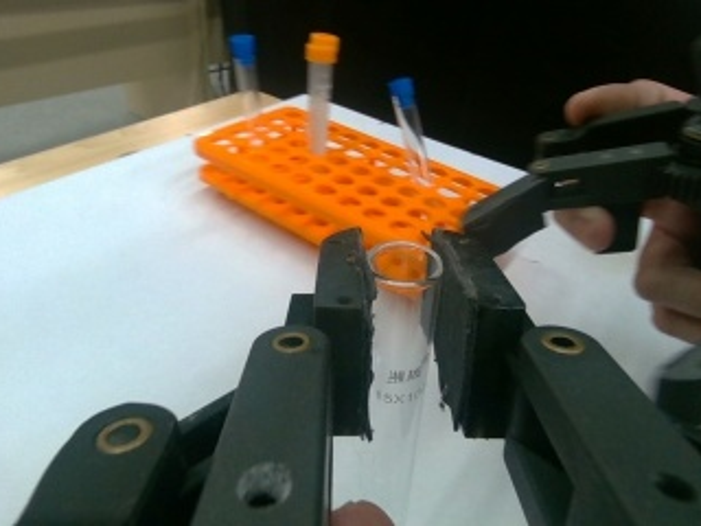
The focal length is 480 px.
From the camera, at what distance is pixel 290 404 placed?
0.197 ft

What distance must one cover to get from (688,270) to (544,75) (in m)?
0.904

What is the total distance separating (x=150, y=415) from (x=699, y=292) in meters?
0.211

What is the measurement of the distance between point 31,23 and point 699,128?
1649mm

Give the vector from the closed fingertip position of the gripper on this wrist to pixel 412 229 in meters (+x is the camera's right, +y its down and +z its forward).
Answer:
(0.032, -0.025, 0.207)

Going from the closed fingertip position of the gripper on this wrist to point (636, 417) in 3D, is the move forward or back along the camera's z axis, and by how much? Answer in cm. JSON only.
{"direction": "back", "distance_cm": 5.5}

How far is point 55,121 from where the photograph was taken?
2.038 metres

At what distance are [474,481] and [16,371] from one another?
24.8cm

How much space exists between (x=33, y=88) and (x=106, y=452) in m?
1.712

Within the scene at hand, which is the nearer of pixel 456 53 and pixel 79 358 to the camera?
pixel 79 358

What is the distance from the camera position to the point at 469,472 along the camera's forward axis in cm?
23.8

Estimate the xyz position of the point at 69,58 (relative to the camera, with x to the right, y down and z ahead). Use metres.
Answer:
(-0.858, -0.624, 1.431)

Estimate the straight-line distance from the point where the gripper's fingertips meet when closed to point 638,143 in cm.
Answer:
14.9

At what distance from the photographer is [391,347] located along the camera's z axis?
3.65 inches

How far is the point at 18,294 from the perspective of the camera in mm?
299

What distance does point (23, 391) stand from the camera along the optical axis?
0.246m

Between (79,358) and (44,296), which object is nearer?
(79,358)

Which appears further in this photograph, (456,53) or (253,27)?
(253,27)

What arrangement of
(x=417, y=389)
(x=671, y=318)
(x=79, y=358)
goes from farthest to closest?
(x=79, y=358)
(x=671, y=318)
(x=417, y=389)

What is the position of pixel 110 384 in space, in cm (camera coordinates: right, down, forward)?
(-13.0, 6.6, 25.5)

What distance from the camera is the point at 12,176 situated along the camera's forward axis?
0.447 meters

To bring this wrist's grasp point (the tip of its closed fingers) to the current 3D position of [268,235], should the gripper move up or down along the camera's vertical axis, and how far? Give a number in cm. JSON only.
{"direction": "up", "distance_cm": 2.4}

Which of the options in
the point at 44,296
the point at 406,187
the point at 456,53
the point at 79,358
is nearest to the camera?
the point at 79,358

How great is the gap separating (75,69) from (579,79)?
4.691 feet

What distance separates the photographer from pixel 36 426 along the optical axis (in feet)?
0.760

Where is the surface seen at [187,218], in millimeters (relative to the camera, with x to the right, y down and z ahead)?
(-133, -37, 386)

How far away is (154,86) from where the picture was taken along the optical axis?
1.710 m
